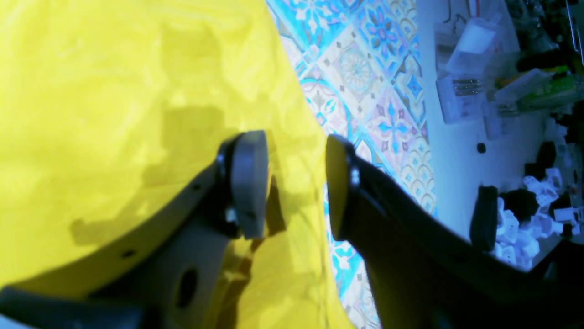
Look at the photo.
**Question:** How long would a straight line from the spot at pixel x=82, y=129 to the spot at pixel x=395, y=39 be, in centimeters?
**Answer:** 38.4

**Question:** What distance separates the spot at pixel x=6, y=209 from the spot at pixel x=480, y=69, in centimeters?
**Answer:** 61.3

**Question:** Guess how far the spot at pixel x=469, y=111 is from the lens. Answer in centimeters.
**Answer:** 43.8

